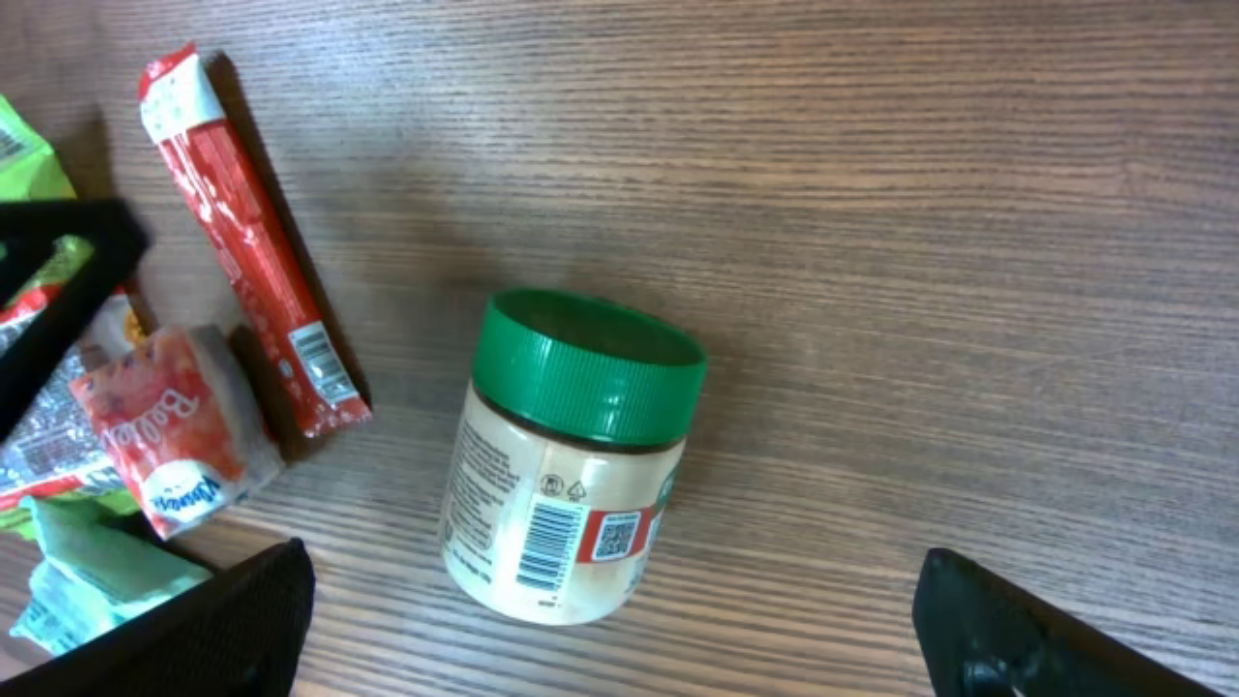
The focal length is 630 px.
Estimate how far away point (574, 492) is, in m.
0.162
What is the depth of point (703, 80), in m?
0.197
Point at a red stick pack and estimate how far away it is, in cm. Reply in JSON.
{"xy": [186, 124], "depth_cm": 23.1}
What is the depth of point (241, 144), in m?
0.238
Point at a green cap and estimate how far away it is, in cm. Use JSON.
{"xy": [587, 366], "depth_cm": 15.4}
